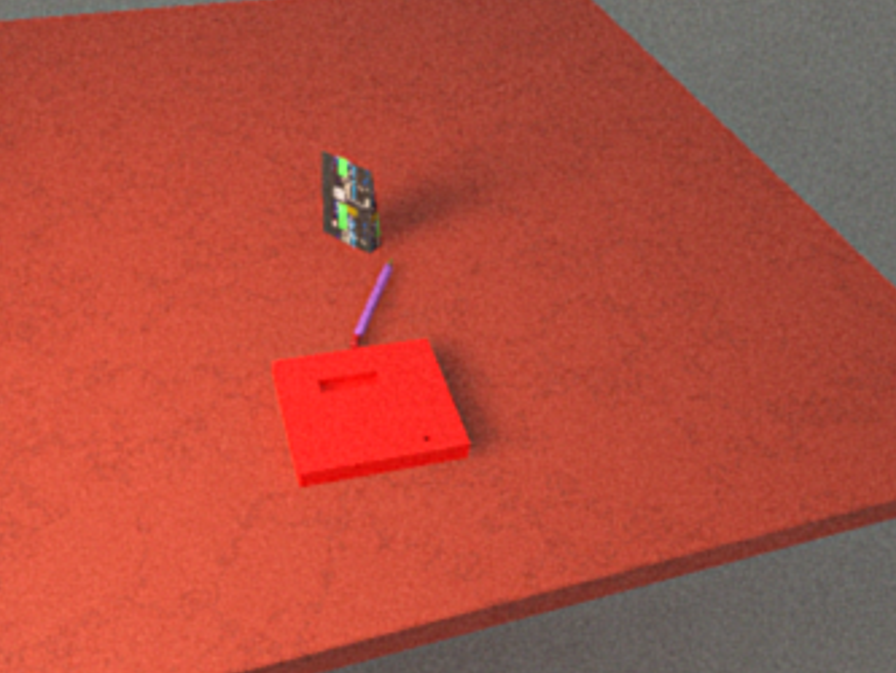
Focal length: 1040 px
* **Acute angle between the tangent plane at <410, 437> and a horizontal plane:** 1°
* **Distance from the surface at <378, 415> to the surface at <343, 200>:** 255 mm
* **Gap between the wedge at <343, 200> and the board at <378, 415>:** 146 mm
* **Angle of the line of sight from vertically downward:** 48°
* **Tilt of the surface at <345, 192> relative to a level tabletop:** 90°
